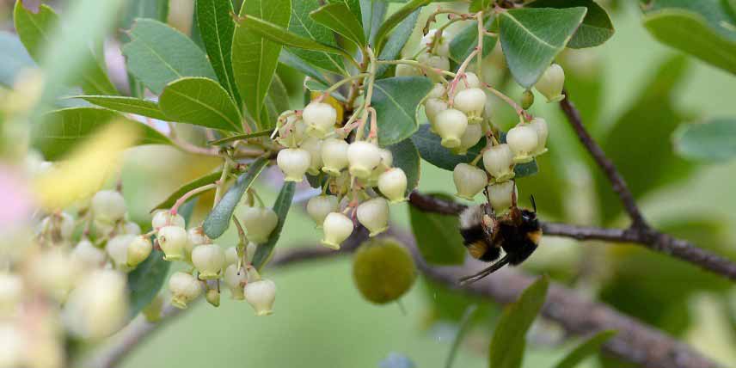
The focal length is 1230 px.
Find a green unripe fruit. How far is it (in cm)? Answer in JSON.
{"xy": [383, 270], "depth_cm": 30.6}
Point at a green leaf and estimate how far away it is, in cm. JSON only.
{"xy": [81, 128], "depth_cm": 24.9}
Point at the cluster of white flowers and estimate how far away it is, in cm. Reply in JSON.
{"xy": [340, 173], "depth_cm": 24.0}
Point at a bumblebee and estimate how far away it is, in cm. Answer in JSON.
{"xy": [499, 236], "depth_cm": 25.6}
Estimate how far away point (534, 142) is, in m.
0.235
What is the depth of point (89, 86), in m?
0.283
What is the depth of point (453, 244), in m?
0.315
